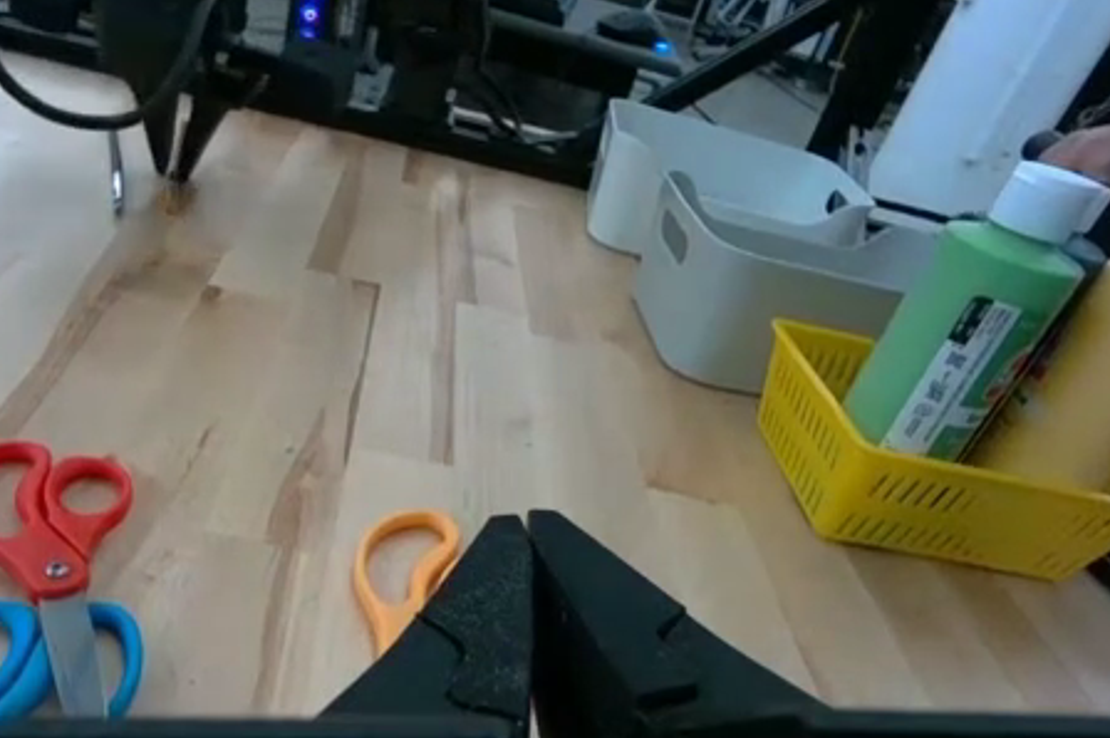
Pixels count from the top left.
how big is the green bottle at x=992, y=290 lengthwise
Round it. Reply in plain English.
Somewhere around 12 cm.

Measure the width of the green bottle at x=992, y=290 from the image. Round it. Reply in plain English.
Best guess: 5 cm.

